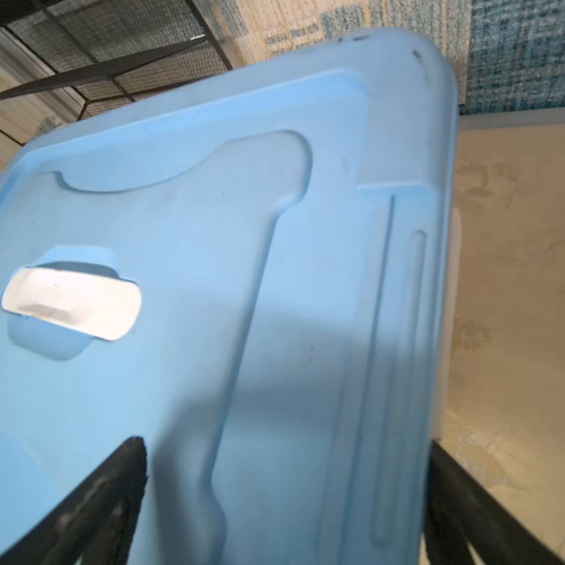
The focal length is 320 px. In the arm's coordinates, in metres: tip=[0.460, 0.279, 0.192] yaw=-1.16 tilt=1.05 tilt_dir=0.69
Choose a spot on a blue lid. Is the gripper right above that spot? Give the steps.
Blue lid: pixel (257, 193)
Spot straight below the gripper: (275, 460)
Error right in the image ≈ -0.003 m
Error up in the image ≈ 0.091 m
Image right, in the arm's axes = (cos(yaw), sin(yaw)) = (cos(-1.16), sin(-1.16)) = (0.399, -0.917)
Image up, in the arm's axes = (-sin(yaw), cos(yaw)) = (0.917, 0.399)
Move = error right * image right + error up * image up = -0.003 * (0.399, -0.917) + 0.091 * (0.917, 0.399) = (0.082, 0.039) m
Target = tip + move = (0.460, 0.279) + (0.082, 0.039) = (0.542, 0.318) m
Distance to move = sqrt(0.082^2 + 0.039^2) = 0.091 m
Lined up (within 0.02 m)? 0.091 >= 0.02, so no
